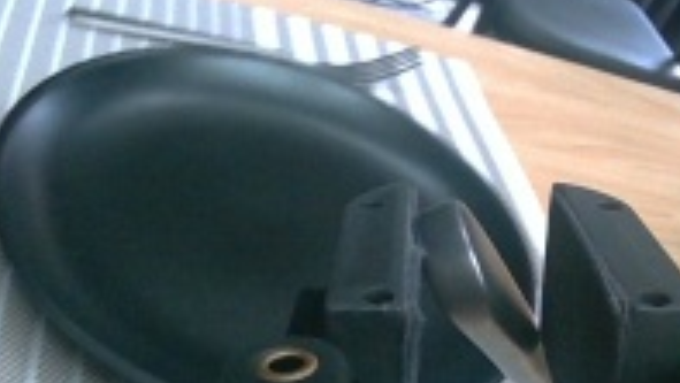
the plate @ (201, 208) depth value:
31.4 centimetres
lens-to-point at (56, 122) distance:
30.0 centimetres
the point at (536, 15) depth from viewpoint:
118.1 centimetres
the point at (557, 12) camera distance:
122.8 centimetres
how much farther the point at (77, 22) is than the point at (274, 177):
5.9 centimetres
camera depth of the point at (163, 295):
27.0 centimetres
the point at (536, 15) to the plate @ (201, 208) straight line:
98.5 centimetres
